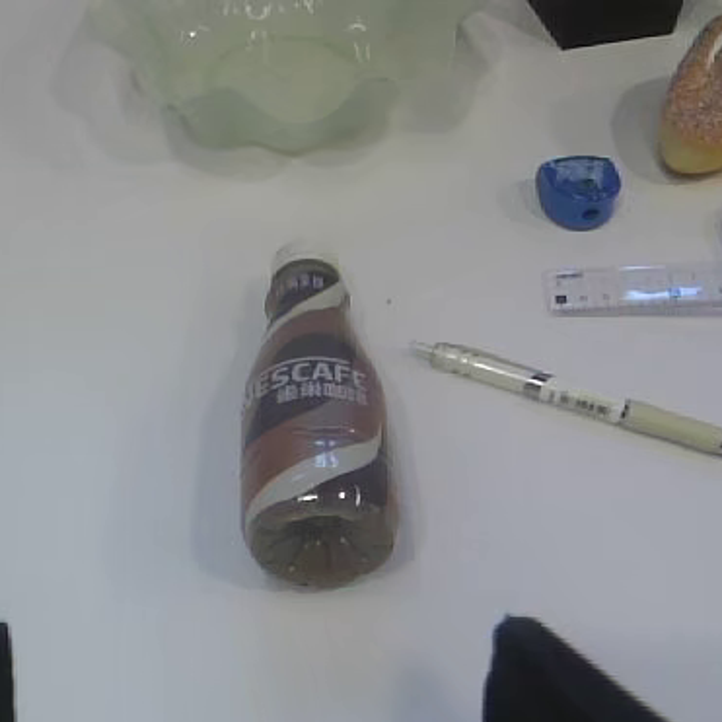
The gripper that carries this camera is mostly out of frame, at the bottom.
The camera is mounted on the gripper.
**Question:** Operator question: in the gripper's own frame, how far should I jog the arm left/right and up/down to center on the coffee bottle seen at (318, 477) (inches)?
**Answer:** right by 1.0 inches, down by 2.3 inches

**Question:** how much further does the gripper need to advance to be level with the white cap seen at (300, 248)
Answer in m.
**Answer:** 0.336 metres

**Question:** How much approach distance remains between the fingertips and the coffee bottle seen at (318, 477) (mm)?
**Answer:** 201 millimetres

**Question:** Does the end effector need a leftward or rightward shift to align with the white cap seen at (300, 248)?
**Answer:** right

